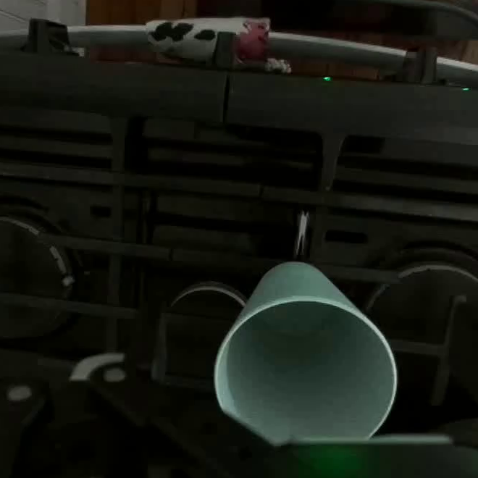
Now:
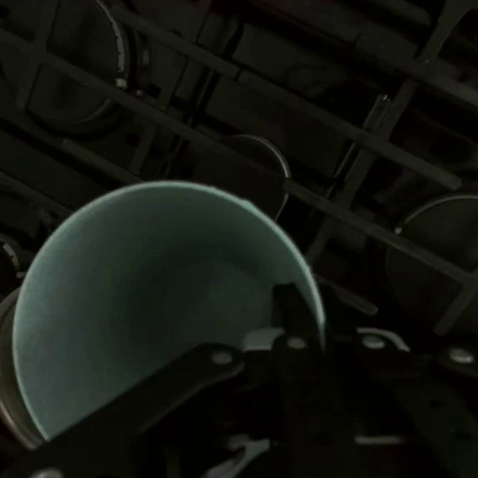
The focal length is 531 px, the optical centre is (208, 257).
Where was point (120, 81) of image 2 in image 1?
[67, 280]
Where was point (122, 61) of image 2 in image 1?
[62, 264]
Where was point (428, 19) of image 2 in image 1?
[313, 148]
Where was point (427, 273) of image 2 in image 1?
[405, 352]
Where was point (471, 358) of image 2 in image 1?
on the gripper
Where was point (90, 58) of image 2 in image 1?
[32, 272]
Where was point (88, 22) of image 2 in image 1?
[19, 244]
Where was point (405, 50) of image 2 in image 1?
[304, 176]
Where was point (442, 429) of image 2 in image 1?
on the gripper
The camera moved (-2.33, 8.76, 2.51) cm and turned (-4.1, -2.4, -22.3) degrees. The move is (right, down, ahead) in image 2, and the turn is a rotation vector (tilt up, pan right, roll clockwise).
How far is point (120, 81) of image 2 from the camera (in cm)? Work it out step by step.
Match in image 1: (67, 280)
Lens distortion: small
Without the rotation = (67, 280) rotated by (4.1, 2.4, 22.3) degrees = (99, 192)
Shift in y = 192 - 81 = 111 px
Pixels from centre = 192 - 257 = -65 px
Depth = (focal length * move down - pixels from centre * move ahead) / shift = (531 * 8.76 - (-65) * 2.51) / 111 = (4651.56 - (-163.15)) / 111 = 4814.71 / 111 = 43.4 cm
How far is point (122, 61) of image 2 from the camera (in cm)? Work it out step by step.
Match in image 1: (62, 264)
Lens distortion: small
Without the rotation = (62, 264) rotated by (4.1, 2.4, 22.3) degrees = (100, 176)
Shift in y = 176 - 61 = 115 px
Pixels from centre = 176 - 257 = -81 px
Depth = (focal length * move down - pixels from centre * move ahead) / shift = (531 * 8.76 - (-81) * 2.51) / 115 = (4651.56 - (-203.31)) / 115 = 4854.87 / 115 = 42.2 cm
